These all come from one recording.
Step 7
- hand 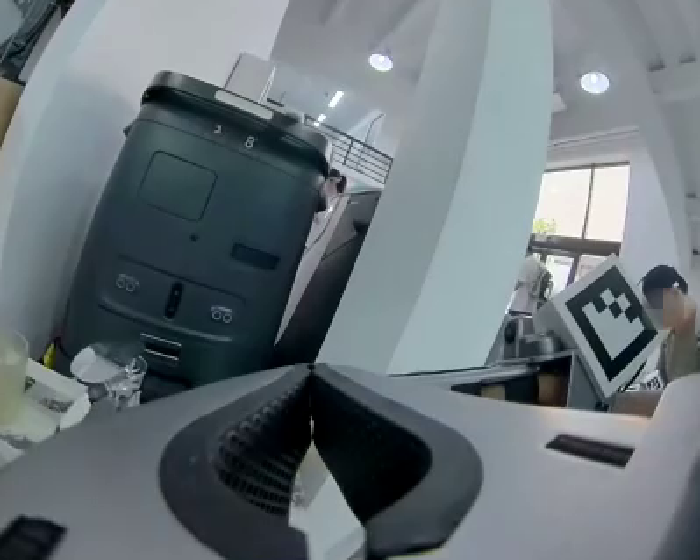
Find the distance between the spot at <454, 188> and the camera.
36.0 cm
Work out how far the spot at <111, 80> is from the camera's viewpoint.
39.5 cm
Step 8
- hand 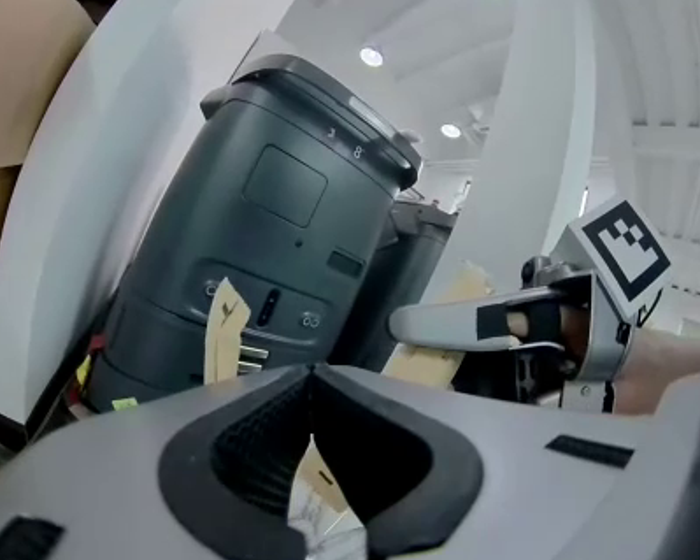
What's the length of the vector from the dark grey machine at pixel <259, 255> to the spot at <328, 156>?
25.9 cm
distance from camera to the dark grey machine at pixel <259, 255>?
50.8 cm
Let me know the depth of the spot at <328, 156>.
52.5 cm
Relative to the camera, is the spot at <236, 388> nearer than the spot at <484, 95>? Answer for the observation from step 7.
Yes
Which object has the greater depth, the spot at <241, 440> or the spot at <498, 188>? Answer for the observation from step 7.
The spot at <498, 188>
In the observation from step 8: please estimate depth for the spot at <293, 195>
50.8 cm
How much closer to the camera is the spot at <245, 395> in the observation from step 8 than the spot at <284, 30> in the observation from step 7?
362.1 cm
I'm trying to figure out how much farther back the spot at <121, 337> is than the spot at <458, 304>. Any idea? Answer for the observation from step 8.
27.3 cm
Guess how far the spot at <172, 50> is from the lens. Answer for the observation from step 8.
30.9 cm
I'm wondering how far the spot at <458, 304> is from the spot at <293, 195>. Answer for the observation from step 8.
43.0 cm
